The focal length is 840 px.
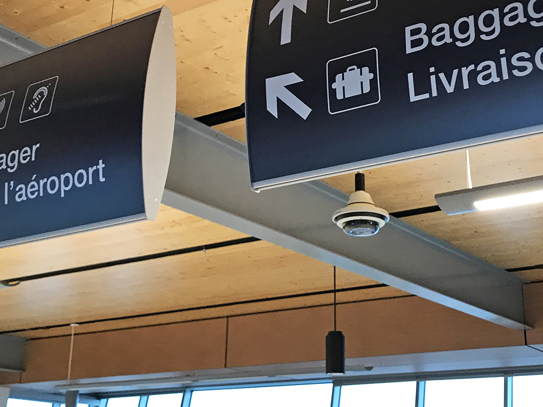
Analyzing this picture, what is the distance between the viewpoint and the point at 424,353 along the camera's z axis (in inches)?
318

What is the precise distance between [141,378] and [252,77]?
9206 millimetres

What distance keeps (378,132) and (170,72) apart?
0.75 metres

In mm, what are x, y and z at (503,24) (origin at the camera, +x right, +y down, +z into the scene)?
(458, -352, 1616)

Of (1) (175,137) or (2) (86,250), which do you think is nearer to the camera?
(1) (175,137)

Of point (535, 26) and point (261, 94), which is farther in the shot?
point (261, 94)

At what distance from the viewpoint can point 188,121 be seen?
4451mm

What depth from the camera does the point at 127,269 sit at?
7576mm

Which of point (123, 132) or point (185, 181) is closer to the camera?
point (123, 132)

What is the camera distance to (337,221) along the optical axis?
458 centimetres

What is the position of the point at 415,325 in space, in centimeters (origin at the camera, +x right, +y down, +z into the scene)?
(140, 118, 814)

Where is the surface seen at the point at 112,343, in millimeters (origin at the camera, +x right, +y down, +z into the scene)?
(-1952, 1721, 10569)

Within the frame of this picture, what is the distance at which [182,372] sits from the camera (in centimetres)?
995

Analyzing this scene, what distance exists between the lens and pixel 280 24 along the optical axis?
1.96 meters

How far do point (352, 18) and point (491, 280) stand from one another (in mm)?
5581

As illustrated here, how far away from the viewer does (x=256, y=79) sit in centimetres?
195

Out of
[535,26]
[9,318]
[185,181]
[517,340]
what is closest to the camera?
[535,26]

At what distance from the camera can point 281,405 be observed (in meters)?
11.6

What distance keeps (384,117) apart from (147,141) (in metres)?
0.70

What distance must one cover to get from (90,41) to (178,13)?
1.29 m

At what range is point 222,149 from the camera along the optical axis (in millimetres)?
4608

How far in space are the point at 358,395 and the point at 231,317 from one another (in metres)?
2.56

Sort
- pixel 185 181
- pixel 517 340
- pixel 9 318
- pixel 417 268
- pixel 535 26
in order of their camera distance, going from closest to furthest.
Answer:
pixel 535 26 → pixel 185 181 → pixel 417 268 → pixel 517 340 → pixel 9 318
